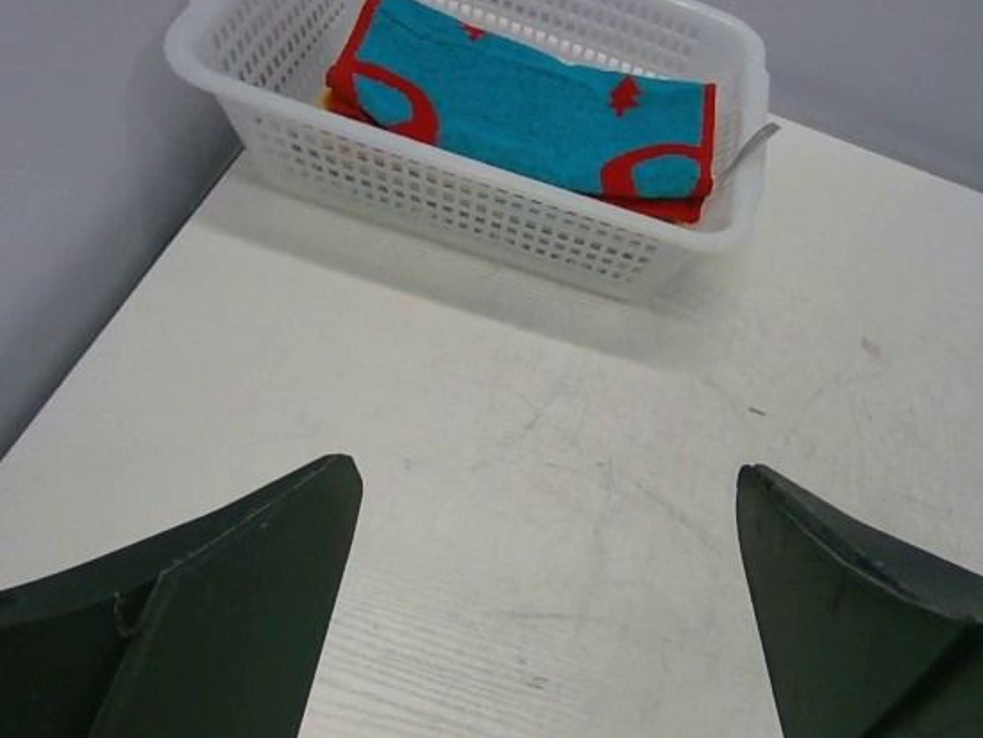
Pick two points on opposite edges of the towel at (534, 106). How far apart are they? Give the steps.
Real size ≈ 24.8 cm
Endpoints: (343, 51), (711, 158)
Size in the image = sqrt((711 - 343)^2 + (158 - 51)^2) = 383 px
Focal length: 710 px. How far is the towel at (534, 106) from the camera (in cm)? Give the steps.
Distance from the camera = focal length * real size / size in the image = 710 * 24.8 / 383 = 46.0 cm
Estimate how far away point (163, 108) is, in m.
0.447
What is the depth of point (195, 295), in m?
0.415
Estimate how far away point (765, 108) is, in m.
0.470
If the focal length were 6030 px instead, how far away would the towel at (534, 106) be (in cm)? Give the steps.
Distance from the camera = focal length * real size / size in the image = 6030 * 24.8 / 383 = 390.5 cm
